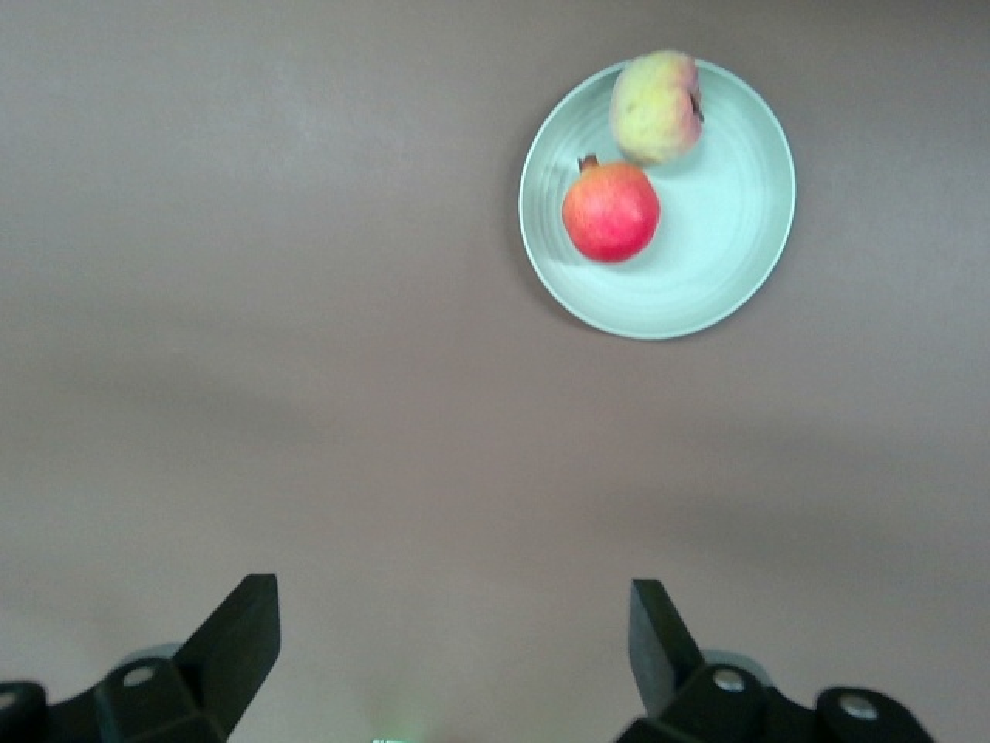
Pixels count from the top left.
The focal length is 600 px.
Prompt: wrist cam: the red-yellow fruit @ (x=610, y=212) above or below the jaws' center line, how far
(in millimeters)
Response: up 150

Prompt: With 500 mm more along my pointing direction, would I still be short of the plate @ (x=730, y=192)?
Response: No.

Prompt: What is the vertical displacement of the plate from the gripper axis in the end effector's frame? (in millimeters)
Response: up 172

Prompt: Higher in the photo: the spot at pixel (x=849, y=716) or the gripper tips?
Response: The gripper tips.

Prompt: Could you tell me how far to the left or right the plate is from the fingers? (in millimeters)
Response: right 209

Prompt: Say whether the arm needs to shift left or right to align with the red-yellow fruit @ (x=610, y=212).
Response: right

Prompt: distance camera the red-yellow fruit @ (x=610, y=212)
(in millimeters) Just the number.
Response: 469

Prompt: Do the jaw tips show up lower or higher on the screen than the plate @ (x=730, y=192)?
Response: Lower.

